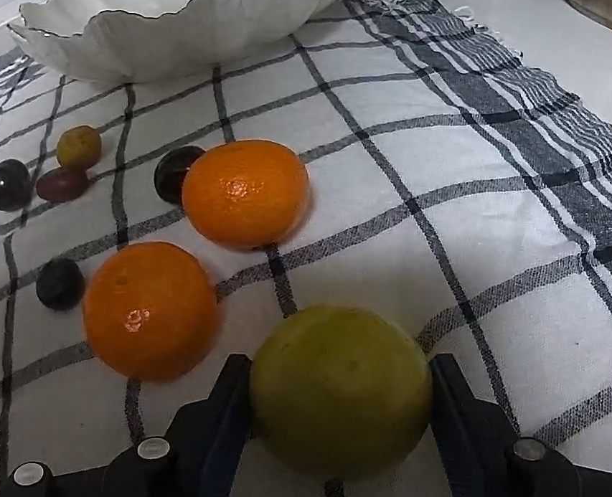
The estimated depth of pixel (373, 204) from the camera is one hundred eighty-two millimetres.
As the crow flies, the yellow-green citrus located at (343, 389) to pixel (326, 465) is twenty-two millimetres.
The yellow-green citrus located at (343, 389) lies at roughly ninety millimetres from the camera.
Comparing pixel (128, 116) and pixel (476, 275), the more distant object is pixel (128, 116).
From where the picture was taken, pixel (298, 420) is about ninety-two millimetres away.
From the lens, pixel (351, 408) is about ninety millimetres away.
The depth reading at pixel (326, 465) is ninety-five millimetres.
